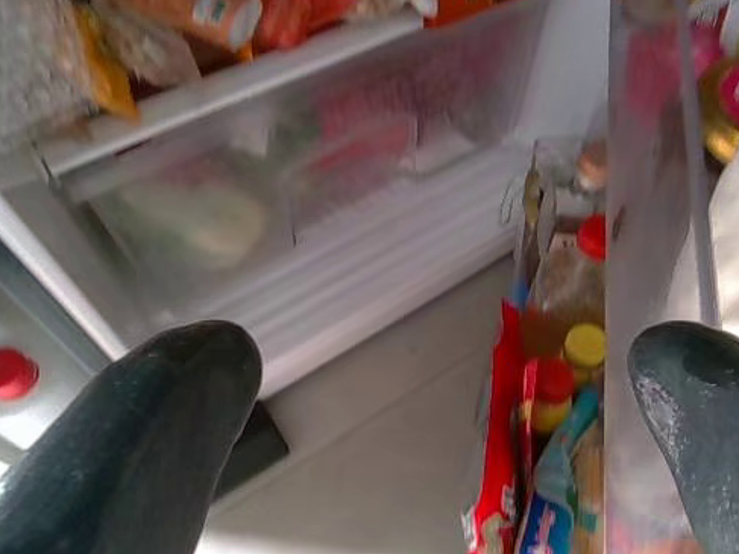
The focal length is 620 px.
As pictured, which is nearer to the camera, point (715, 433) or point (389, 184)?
point (715, 433)

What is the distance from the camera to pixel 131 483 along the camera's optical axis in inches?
2.51

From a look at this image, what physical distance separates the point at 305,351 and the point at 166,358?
682 millimetres

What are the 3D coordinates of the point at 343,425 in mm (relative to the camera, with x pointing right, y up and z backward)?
(-31, -184, -759)

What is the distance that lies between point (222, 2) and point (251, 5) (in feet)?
0.074

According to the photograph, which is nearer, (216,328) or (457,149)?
(216,328)

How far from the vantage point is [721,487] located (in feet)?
0.243

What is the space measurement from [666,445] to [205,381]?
68 mm

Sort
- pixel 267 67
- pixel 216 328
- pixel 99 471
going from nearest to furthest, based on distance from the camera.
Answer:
pixel 99 471
pixel 216 328
pixel 267 67

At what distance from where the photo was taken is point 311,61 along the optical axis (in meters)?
0.551

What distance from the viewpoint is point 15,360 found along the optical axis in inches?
20.34

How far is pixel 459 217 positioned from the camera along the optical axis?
32.34 inches

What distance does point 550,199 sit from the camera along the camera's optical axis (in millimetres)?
696

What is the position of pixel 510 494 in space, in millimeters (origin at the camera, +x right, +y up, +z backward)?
(102, -157, -434)

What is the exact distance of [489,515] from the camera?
1.383ft

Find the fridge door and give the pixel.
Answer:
[647,236]

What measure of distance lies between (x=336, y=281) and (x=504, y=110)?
0.342 m

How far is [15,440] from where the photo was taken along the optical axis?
587 mm
